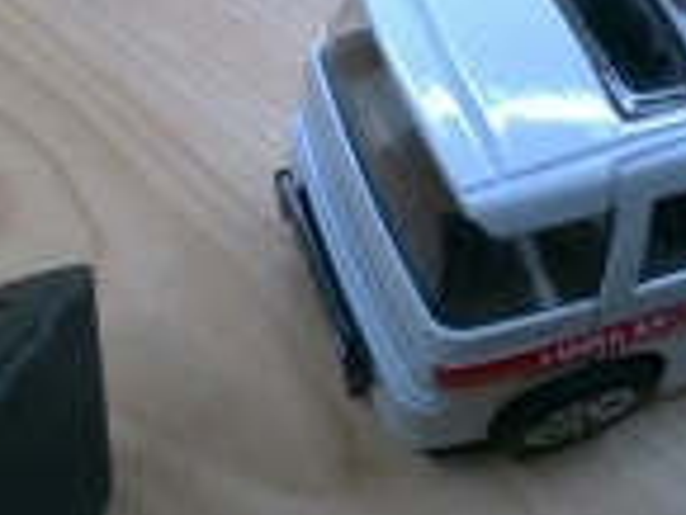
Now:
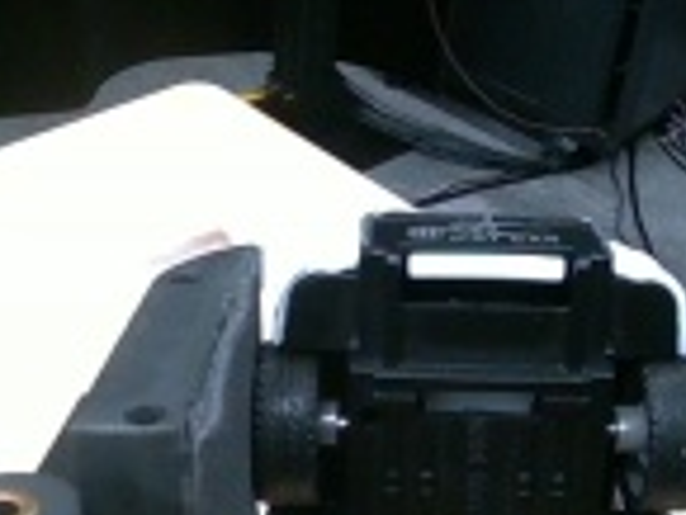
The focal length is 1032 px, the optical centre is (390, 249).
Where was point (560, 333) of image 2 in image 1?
moved
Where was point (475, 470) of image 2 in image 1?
moved
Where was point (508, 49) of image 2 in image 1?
out of view
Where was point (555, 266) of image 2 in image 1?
moved
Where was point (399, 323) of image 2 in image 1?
moved
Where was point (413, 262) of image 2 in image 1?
moved
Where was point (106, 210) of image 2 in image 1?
out of view
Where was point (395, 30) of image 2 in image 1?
out of view
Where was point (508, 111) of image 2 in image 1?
out of view
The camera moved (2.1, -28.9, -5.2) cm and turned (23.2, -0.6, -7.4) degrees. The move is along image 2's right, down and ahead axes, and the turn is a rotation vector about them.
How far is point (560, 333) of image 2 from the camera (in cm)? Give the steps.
Same point in image 1: it moved, so can't triangulate
Depth by eye ≈ 9.7 cm
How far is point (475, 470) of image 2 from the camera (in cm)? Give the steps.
Same point in image 1: it moved, so can't triangulate
Depth by eye ≈ 9.6 cm
